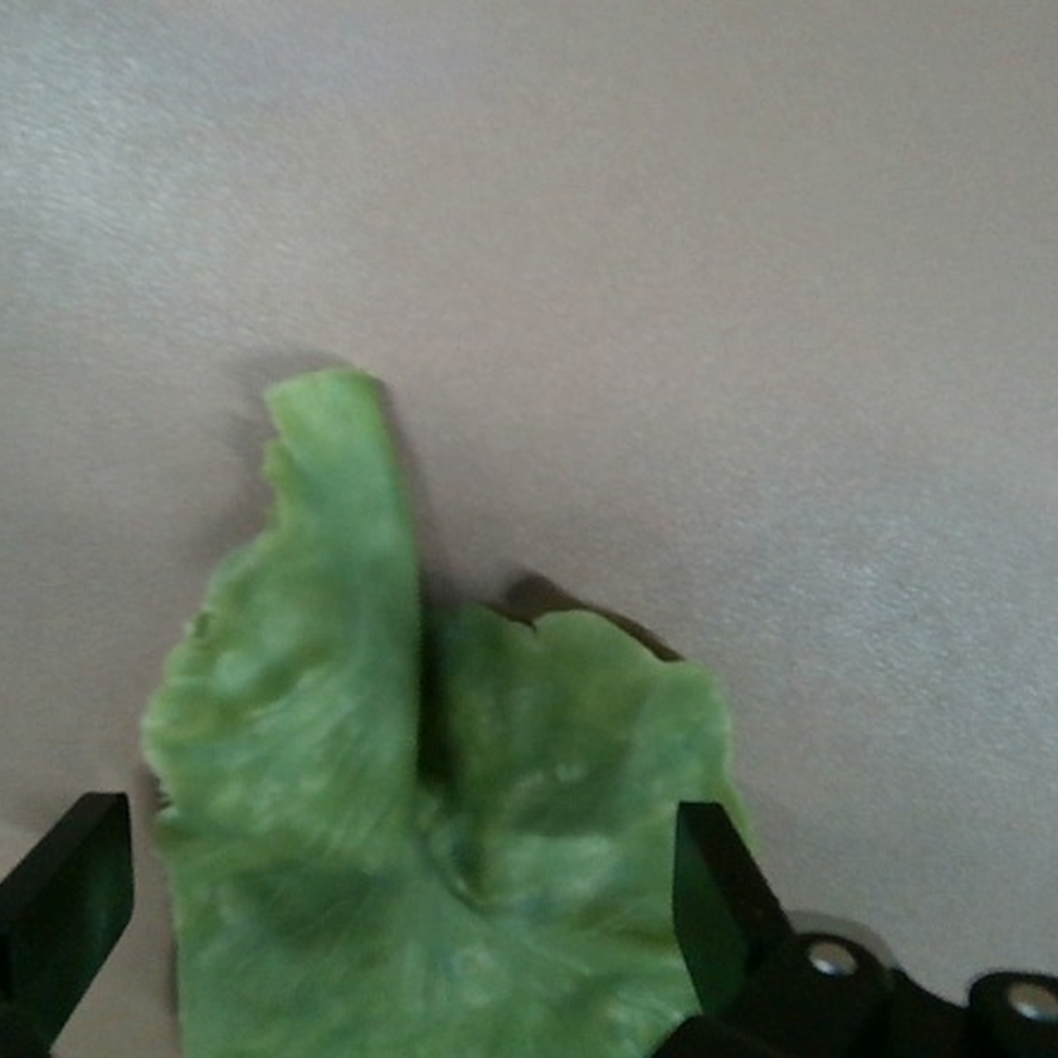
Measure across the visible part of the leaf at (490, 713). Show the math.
Actual span ≈ 9.2 cm
Opposite edges: (146, 713), (723, 713)
Span in the image = 723 - 146 = 577 px
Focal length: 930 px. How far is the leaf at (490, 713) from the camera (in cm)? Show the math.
Depth = focal length * actual span / span in the image = 930 * 9.2 / 577 = 14.8 cm
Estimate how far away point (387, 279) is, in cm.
14.9
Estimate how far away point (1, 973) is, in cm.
11.3
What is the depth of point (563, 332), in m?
0.15
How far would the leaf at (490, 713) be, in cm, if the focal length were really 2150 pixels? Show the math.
Depth = focal length * actual span / span in the image = 2150 * 9.2 / 577 = 34.3 cm
